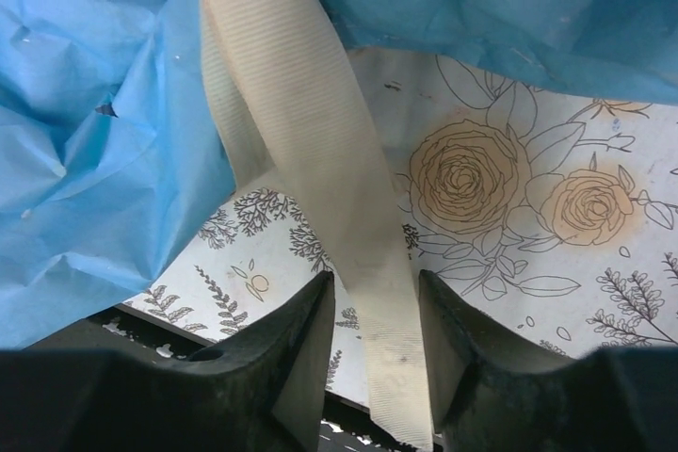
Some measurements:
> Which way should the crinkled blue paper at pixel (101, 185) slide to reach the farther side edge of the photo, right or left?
Right
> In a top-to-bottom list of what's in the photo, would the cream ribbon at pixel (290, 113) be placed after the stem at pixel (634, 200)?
No
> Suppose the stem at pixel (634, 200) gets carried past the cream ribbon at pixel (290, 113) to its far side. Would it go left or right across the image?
Left
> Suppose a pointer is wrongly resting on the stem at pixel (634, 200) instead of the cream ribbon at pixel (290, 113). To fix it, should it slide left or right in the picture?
Left
